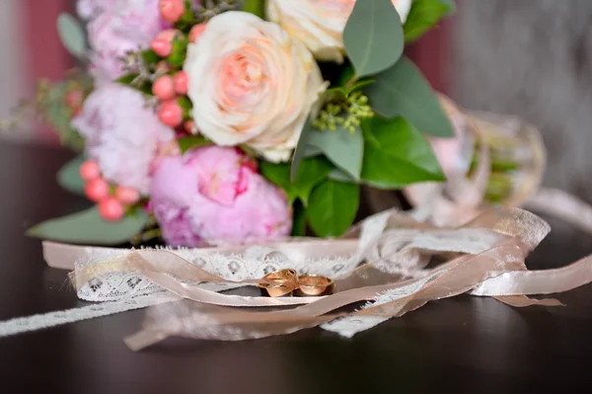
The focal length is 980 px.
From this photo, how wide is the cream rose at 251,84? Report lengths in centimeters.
9.3 cm
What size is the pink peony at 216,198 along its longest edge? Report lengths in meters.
0.090 m
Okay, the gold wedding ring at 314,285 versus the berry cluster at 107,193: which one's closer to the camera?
the gold wedding ring
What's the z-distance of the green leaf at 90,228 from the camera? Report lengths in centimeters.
66.2 cm
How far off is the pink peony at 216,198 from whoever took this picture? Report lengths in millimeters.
608 mm
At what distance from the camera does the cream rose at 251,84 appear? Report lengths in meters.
0.586 m
